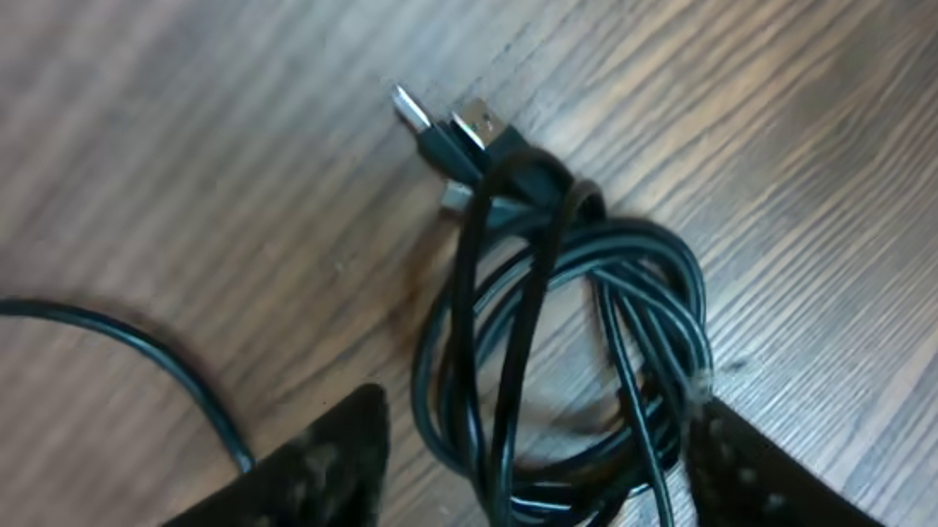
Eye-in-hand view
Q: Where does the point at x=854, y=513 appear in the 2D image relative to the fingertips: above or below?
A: Below.
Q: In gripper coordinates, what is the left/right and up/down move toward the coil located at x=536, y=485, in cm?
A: 0.2 centimetres to the left, 8.7 centimetres down.
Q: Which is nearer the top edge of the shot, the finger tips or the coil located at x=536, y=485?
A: The finger tips.
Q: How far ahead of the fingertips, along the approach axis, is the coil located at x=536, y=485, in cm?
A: 5.5 centimetres.
